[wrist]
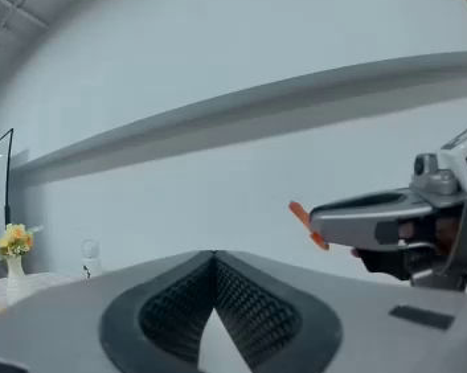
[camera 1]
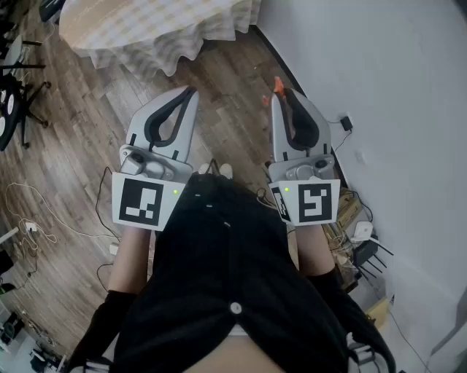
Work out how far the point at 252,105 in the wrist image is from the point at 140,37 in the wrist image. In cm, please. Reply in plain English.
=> Roughly 70.9 cm in a straight line.
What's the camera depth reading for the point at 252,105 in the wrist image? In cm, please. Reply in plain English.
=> Estimated at 80.6 cm.
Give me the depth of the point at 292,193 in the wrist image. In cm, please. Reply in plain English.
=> Around 77.9 cm.
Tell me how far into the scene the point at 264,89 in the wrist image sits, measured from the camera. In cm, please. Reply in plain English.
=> The point at 264,89 in the wrist image sits about 68.8 cm away.
